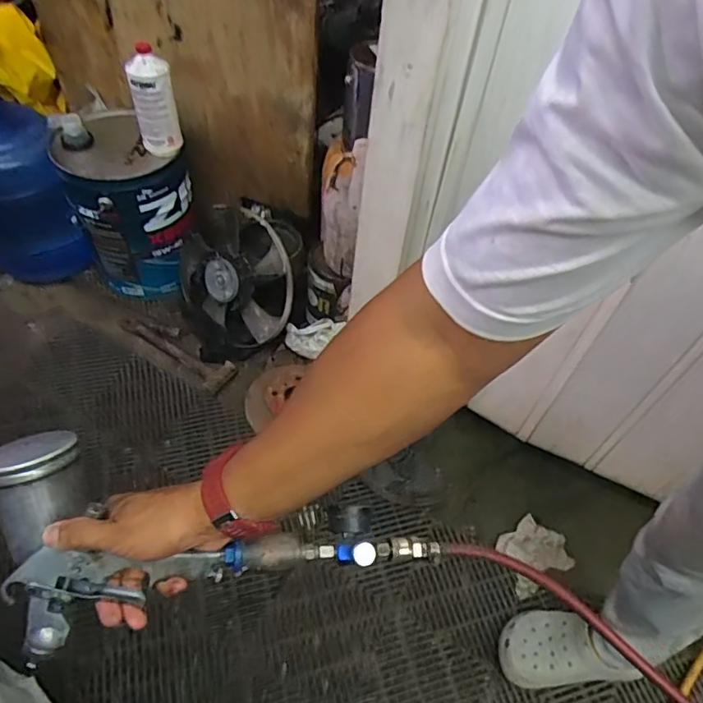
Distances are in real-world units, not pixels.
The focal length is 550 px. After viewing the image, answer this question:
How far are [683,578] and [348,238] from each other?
2.621 ft

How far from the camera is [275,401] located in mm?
1240

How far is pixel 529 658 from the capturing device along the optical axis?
0.958 meters

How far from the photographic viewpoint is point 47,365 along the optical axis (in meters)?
1.265

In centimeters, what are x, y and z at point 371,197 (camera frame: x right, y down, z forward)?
(3.2, -24.2, 85.6)

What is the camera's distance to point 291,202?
134.6 centimetres

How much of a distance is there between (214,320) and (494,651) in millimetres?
962

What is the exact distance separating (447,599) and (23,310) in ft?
4.024

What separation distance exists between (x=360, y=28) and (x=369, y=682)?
1488 mm

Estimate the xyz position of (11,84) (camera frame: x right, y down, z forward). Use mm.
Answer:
(-813, -640, 1306)

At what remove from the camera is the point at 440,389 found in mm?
356

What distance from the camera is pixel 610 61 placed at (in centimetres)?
20.8

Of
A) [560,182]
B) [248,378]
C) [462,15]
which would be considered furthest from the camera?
[248,378]

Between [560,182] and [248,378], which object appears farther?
[248,378]

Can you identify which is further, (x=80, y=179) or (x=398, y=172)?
(x=80, y=179)

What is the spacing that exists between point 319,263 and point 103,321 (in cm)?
58.5

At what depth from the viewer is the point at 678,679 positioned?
983 mm

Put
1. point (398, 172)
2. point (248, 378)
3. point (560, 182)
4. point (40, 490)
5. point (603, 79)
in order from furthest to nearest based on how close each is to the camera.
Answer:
1. point (248, 378)
2. point (398, 172)
3. point (40, 490)
4. point (560, 182)
5. point (603, 79)

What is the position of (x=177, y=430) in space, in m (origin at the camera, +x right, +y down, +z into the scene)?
(-0.385, 0.176, 1.209)

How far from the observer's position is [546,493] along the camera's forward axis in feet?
3.917

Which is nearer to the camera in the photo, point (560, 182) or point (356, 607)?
point (560, 182)

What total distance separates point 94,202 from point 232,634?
0.929 metres

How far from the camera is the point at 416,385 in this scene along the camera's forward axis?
1.160ft
